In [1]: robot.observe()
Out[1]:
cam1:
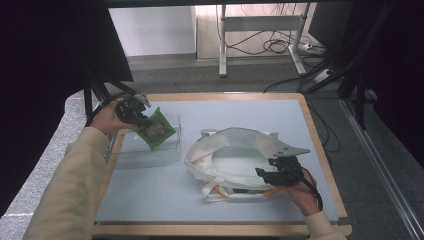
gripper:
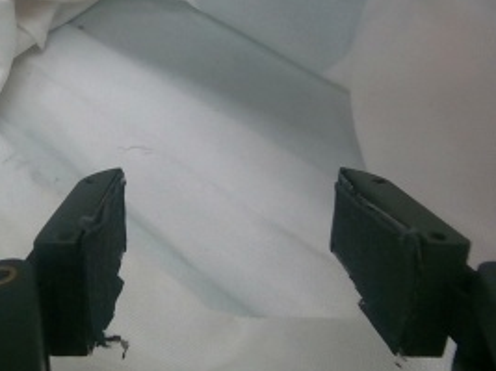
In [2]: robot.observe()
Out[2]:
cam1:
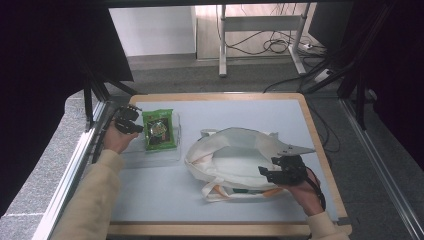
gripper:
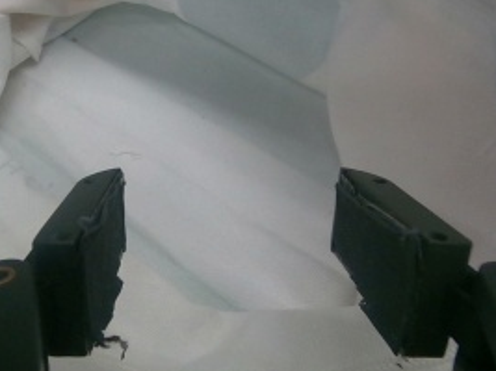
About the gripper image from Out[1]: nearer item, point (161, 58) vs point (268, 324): point (268, 324)
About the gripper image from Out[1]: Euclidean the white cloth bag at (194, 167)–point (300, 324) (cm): 8.2
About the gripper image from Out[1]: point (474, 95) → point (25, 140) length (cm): 19.1
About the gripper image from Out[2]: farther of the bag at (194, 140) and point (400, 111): bag at (194, 140)
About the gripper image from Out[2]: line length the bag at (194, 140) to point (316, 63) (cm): 6.8
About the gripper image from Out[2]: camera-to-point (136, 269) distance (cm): 15.4
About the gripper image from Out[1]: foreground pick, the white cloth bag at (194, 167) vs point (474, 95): point (474, 95)
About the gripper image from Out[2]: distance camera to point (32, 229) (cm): 14.0
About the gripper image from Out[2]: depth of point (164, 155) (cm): 19.6
